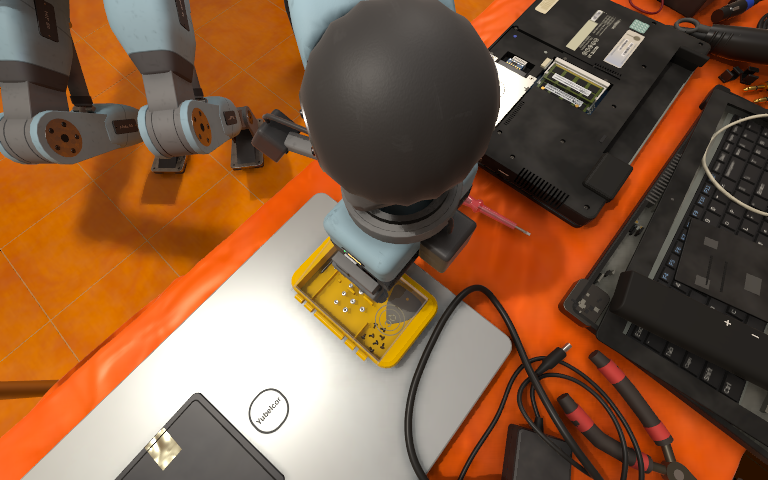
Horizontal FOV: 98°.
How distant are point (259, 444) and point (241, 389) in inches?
1.92

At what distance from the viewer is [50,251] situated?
1.202 metres

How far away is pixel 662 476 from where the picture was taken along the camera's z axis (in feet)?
0.937

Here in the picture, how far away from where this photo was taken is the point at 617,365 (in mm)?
323

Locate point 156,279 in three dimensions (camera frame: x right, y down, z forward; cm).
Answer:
(-78.6, 13.7, 115.2)

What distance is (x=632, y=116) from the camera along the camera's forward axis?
16.28 inches

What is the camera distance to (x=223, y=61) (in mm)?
1520

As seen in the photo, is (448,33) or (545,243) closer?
(448,33)

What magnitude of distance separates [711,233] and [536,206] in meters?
0.180

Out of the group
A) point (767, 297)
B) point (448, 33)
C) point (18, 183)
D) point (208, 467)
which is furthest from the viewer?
point (18, 183)

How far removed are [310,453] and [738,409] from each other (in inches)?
14.78

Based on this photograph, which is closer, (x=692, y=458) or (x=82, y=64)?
(x=692, y=458)

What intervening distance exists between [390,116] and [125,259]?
56.03 inches

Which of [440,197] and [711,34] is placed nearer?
[440,197]

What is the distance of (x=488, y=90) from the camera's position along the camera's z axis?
11.0cm

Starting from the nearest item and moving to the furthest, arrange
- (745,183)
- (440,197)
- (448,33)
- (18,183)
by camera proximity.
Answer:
(448,33)
(440,197)
(745,183)
(18,183)

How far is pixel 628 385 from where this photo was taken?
0.303 metres

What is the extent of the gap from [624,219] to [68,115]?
3.968ft

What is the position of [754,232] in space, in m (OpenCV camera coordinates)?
(0.401, -0.008, 0.361)

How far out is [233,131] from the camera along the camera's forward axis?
3.392ft

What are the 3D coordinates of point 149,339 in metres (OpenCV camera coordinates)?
(-0.243, 0.103, 0.345)

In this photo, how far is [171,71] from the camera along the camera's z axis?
775mm

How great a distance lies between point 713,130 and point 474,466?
46.8cm
